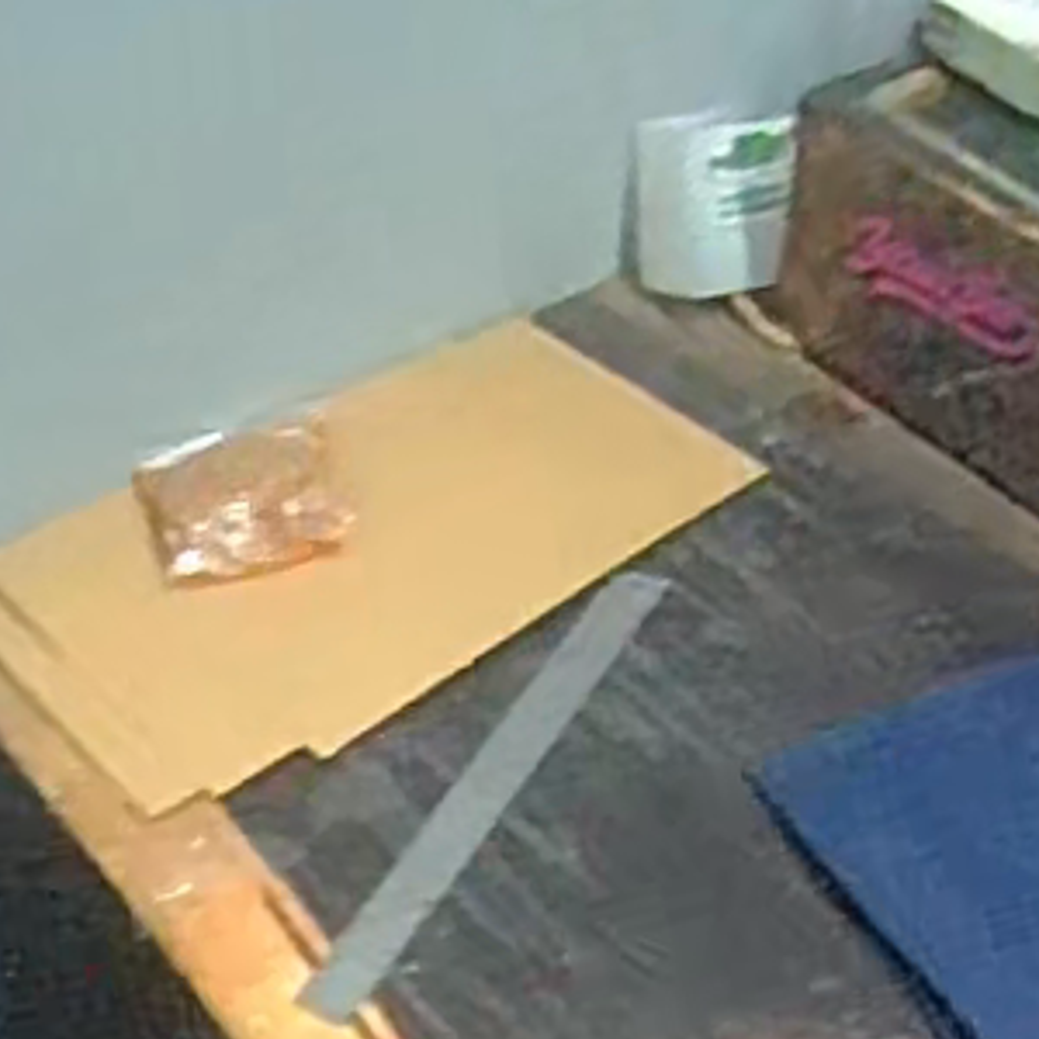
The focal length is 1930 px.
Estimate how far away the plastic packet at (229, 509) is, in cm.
108.1
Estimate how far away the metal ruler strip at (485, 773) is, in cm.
95.4
